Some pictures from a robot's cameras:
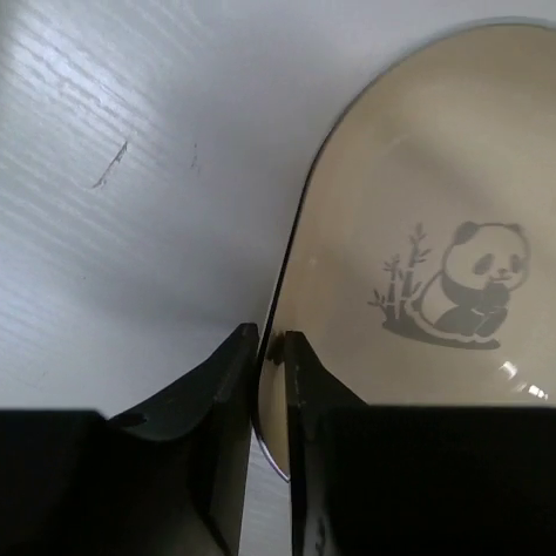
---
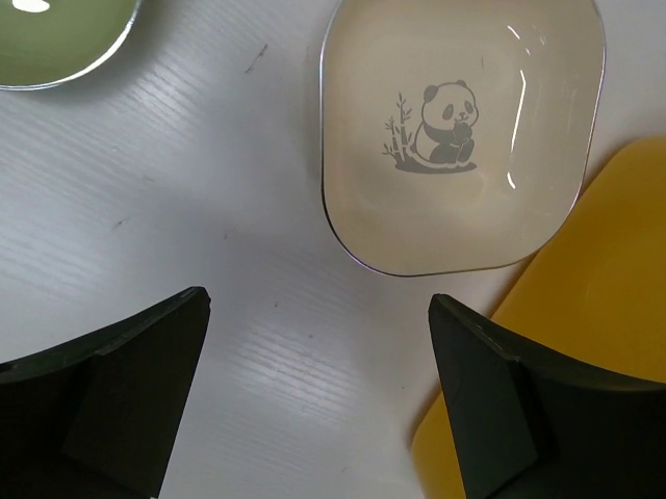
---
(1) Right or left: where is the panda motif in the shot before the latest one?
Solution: right
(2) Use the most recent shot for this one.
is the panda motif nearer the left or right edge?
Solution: right
